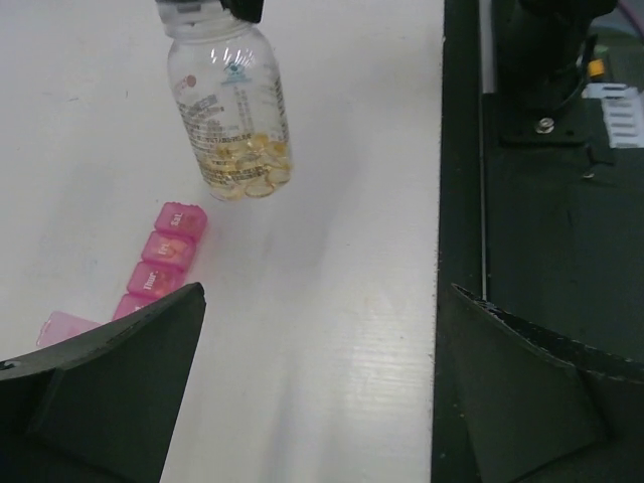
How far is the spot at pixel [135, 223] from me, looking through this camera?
Approximately 14 in
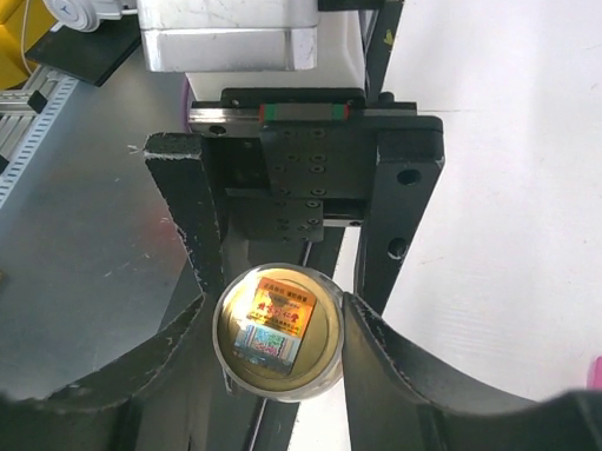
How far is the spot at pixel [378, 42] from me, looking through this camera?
Approximately 24 in
